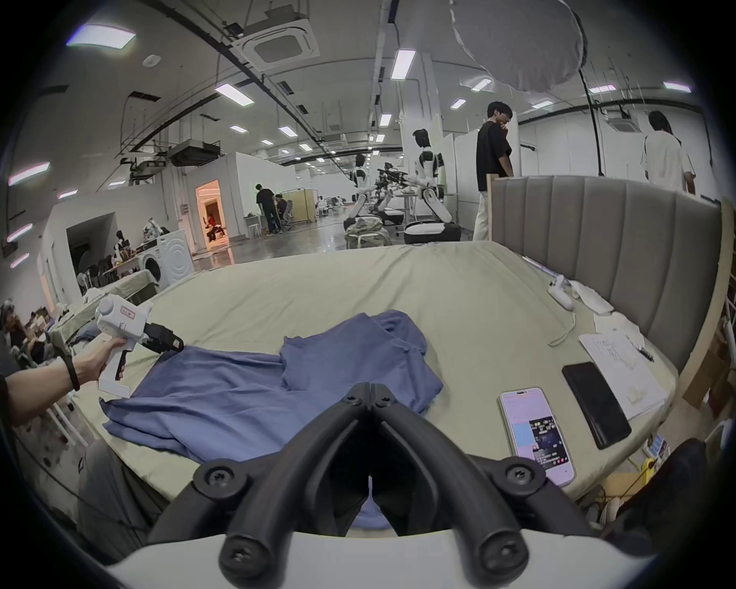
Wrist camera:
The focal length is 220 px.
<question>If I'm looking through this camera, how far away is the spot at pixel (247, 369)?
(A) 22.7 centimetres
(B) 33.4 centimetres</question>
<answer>(B) 33.4 centimetres</answer>
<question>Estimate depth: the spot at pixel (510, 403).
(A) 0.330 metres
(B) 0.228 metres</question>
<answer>(B) 0.228 metres</answer>
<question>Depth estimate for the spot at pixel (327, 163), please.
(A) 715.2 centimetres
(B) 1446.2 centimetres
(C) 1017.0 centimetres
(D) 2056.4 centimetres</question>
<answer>(A) 715.2 centimetres</answer>
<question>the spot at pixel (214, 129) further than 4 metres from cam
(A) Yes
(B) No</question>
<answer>(A) Yes</answer>
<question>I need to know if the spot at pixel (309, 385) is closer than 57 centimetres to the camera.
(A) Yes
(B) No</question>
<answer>(A) Yes</answer>
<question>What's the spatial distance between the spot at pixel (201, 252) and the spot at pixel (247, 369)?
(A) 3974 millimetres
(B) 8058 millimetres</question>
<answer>(B) 8058 millimetres</answer>
